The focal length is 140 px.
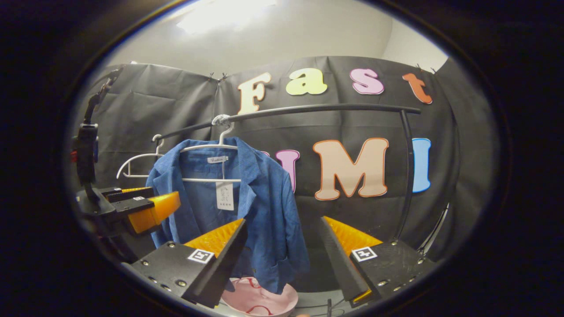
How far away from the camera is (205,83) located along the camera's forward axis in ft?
2.686

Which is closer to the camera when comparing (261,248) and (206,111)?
(261,248)

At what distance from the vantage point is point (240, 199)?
327mm

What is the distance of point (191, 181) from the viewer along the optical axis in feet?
0.935

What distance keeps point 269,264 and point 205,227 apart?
237 mm

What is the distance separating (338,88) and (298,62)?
0.398m

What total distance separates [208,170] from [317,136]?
0.504 m

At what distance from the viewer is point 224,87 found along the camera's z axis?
92.0 cm

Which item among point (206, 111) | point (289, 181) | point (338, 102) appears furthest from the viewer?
point (206, 111)

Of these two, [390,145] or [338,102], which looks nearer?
[390,145]

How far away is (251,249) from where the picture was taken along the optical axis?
33.0 centimetres

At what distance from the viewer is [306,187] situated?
0.642 meters

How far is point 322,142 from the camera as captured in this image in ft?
1.965

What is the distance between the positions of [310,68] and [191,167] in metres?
0.921

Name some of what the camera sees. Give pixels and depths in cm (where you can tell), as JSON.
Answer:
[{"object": "pink hamper", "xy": [260, 302]}, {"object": "jacket", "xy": [268, 211], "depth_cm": 35.7}]

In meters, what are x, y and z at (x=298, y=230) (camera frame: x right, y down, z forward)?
(0.047, 0.253, 0.407)

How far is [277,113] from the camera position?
0.321 metres

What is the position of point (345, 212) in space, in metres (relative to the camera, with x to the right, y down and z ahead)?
(0.290, 0.271, 0.575)
